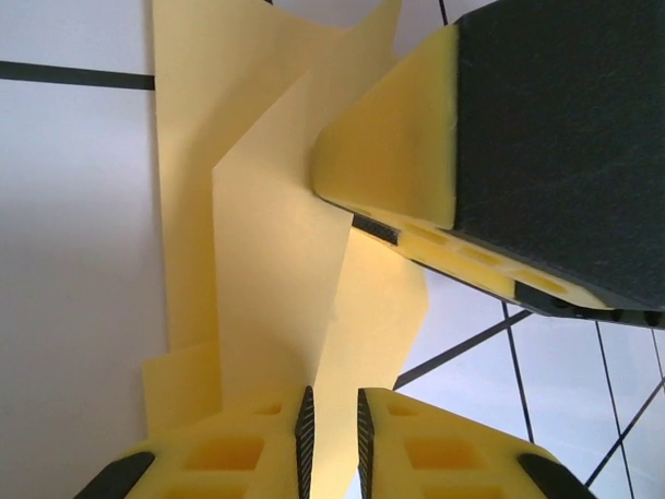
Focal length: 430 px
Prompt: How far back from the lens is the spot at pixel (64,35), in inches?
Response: About 3.8 in.

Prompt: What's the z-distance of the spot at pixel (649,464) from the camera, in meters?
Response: It's roughly 0.288 m from the lens.

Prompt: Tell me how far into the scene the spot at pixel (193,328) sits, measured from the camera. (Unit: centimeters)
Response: It's 10.7 cm away.

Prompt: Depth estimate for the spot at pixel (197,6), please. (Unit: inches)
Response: I'd estimate 4.7 in.

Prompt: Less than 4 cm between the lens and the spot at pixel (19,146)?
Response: No.

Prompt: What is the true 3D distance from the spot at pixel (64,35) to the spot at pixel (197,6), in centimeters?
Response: Roughly 3.7 cm in a straight line.

